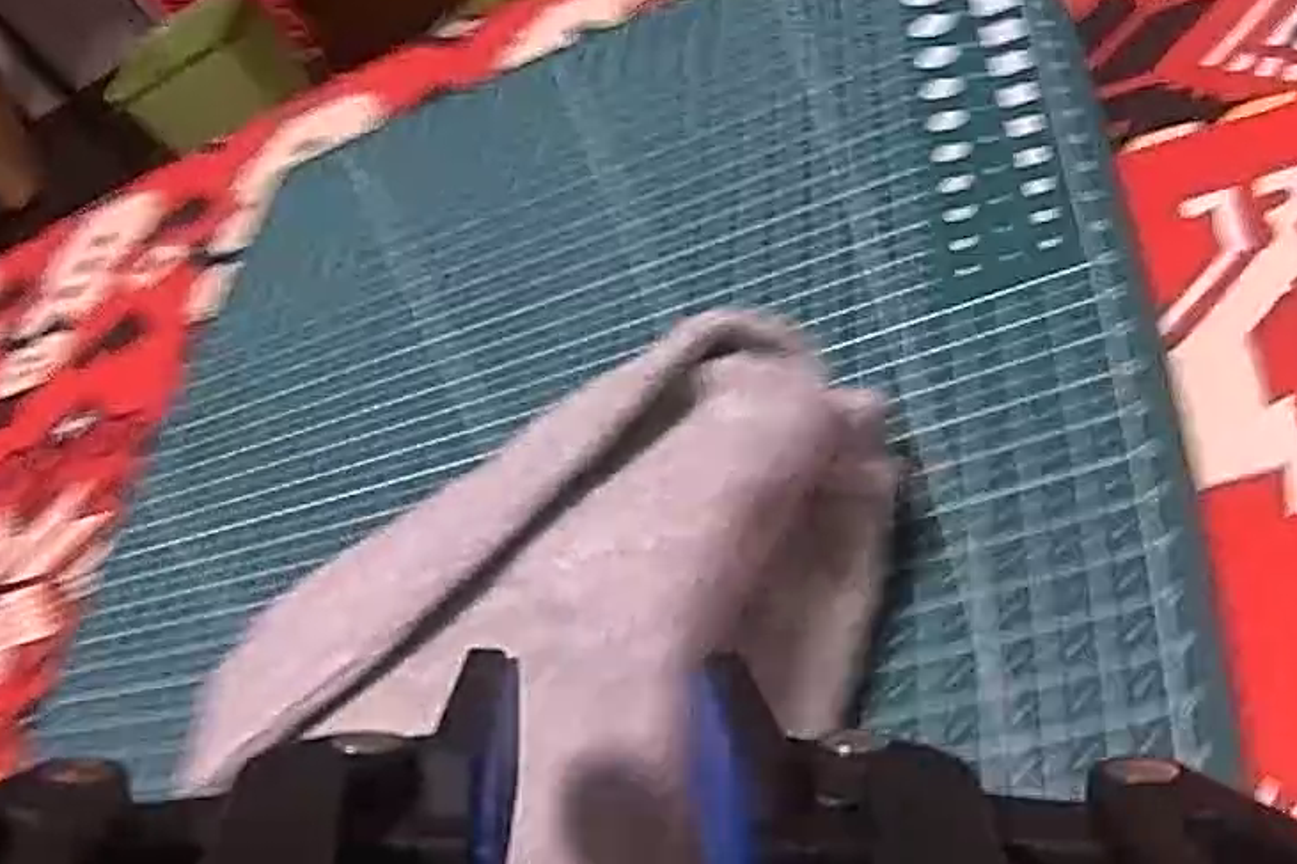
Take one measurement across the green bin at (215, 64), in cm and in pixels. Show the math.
Real size ≈ 25.1 cm
Opposite edges: (131, 116), (275, 28)
Apparent size = √((275 − 131)² + (116 − 28)²) = 169 px
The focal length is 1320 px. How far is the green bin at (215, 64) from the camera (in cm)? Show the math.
Distance from the camera = focal length × real size ÷ apparent size = 1320 × 25.1 ÷ 169 = 196.0 cm
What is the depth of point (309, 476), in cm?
35.1
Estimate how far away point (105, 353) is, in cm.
49.0
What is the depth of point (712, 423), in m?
0.211
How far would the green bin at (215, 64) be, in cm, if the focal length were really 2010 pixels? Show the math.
Distance from the camera = focal length × real size ÷ apparent size = 2010 × 25.1 ÷ 169 = 298.5 cm
